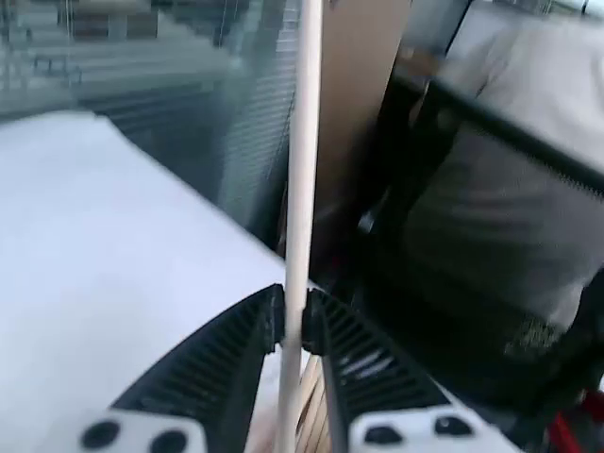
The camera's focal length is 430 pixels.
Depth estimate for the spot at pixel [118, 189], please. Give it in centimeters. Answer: 60.3 cm
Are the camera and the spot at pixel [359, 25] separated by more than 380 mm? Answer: Yes
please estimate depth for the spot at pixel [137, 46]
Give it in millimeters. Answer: 758 mm
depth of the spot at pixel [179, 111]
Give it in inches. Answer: 35.2 in
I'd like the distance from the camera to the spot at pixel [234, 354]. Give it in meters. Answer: 0.099 m
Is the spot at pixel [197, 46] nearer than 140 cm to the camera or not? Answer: Yes
